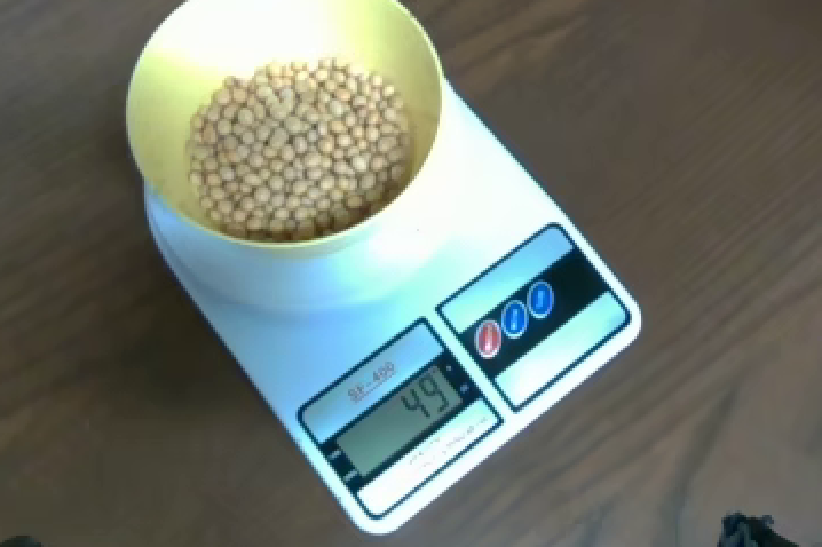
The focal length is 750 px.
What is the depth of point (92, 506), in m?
0.32
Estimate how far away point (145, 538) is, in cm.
31.1
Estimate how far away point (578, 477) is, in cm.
31.6
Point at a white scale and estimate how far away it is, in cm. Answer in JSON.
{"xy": [406, 374], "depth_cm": 31.0}
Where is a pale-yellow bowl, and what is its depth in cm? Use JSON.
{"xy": [282, 14], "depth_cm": 30.7}
